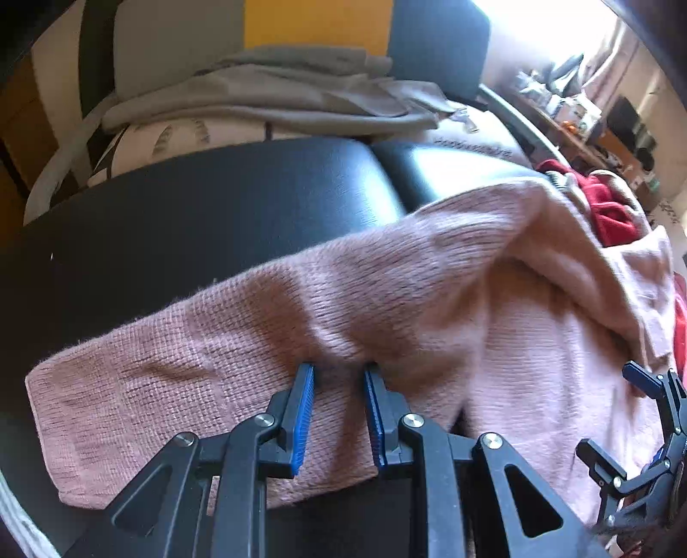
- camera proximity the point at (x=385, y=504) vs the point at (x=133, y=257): The point at (x=385, y=504)
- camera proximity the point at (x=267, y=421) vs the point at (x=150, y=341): The point at (x=267, y=421)
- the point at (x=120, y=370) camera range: 107 mm
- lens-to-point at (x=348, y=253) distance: 129 mm
